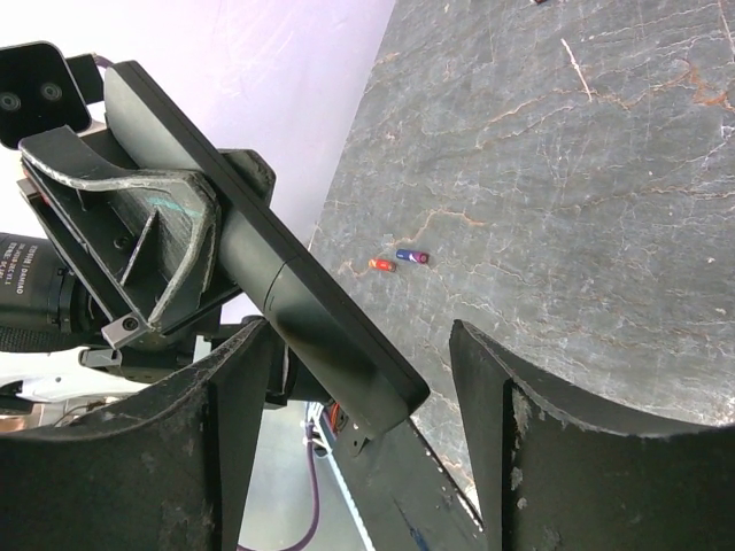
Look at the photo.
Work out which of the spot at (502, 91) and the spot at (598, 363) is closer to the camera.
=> The spot at (598, 363).
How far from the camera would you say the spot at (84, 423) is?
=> 0.072m.
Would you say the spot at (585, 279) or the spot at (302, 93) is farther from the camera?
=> The spot at (302, 93).
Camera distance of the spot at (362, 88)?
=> 0.692m.
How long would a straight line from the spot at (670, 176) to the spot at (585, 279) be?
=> 0.074m.
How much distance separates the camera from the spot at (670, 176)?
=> 0.248m.
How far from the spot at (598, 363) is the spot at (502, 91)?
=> 0.244m.
